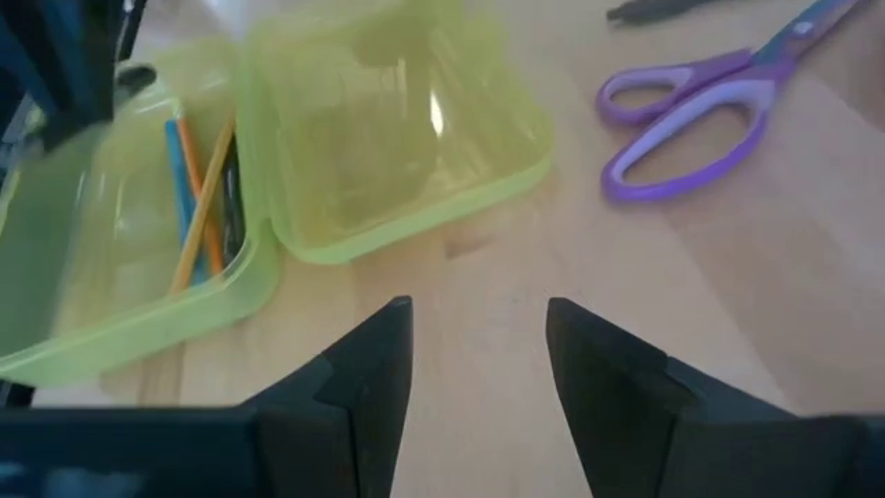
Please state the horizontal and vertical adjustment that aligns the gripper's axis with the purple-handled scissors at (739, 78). 12.7 centimetres right / 5.8 centimetres up
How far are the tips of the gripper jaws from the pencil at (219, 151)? approximately 23.1 centimetres
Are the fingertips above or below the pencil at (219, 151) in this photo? below
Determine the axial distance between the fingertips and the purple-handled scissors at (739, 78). approximately 12.3 centimetres
